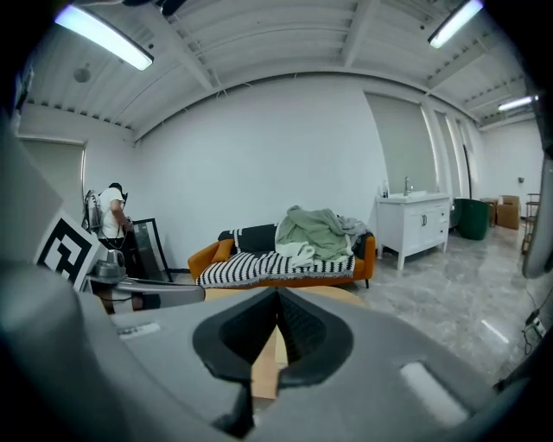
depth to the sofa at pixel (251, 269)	1.0m
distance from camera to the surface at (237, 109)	1.4m
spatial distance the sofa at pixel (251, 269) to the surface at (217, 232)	0.9m
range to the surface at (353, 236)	1.0m
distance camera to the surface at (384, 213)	1.3m
